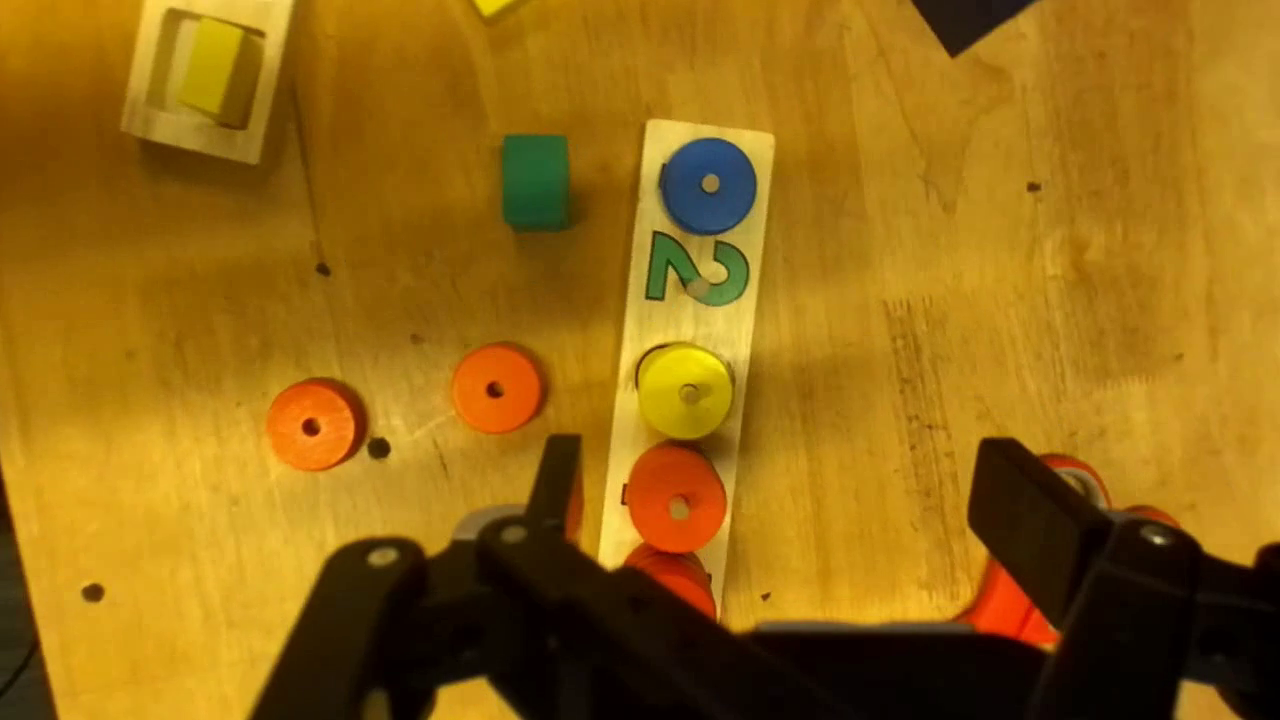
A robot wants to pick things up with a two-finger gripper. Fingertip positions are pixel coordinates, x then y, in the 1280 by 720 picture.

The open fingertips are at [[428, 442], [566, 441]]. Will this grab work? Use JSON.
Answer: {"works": false, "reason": "slips"}

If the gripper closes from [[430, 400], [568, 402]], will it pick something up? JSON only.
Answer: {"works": true}

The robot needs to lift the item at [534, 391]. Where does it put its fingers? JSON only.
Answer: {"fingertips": [[457, 331], [545, 443]]}

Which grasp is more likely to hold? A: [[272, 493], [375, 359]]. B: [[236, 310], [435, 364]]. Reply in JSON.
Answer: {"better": "A", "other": "misses"}

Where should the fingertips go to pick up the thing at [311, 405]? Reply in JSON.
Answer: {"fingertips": [[290, 358], [349, 487]]}

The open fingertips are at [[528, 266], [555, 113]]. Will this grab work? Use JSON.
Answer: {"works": true}

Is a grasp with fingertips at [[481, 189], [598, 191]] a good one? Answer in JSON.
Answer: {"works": true}

